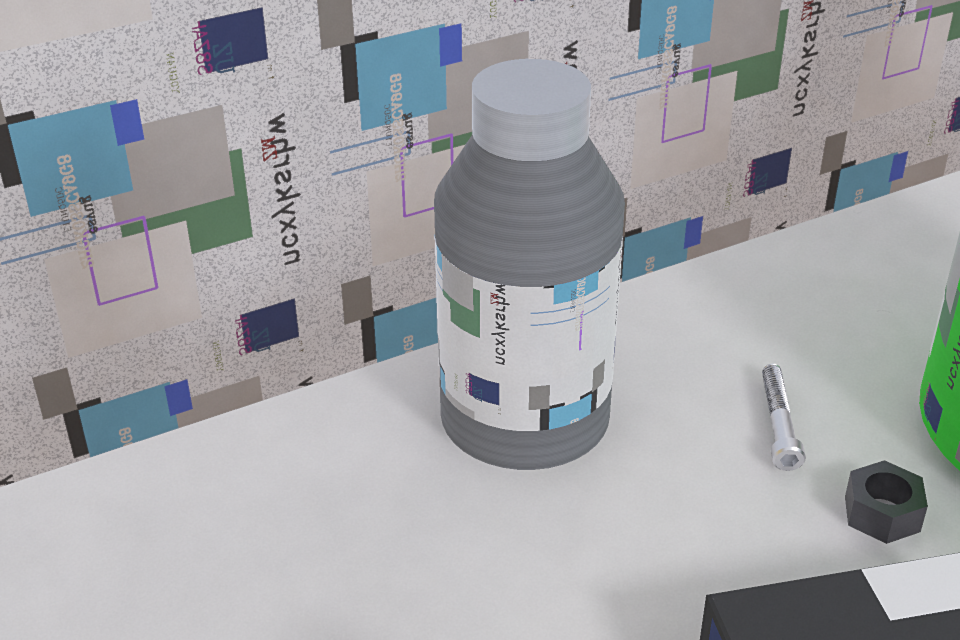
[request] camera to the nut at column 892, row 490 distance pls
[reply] about 14.6in
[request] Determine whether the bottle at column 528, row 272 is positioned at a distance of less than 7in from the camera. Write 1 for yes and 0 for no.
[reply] 0
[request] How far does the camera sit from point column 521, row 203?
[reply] about 13.3in
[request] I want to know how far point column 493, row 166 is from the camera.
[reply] about 13.4in
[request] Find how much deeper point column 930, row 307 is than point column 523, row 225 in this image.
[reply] about 4.2in
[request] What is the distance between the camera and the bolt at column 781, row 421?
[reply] about 15.4in
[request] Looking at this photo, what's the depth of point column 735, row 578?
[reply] about 13.9in
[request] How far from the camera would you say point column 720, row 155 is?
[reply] about 34.9in
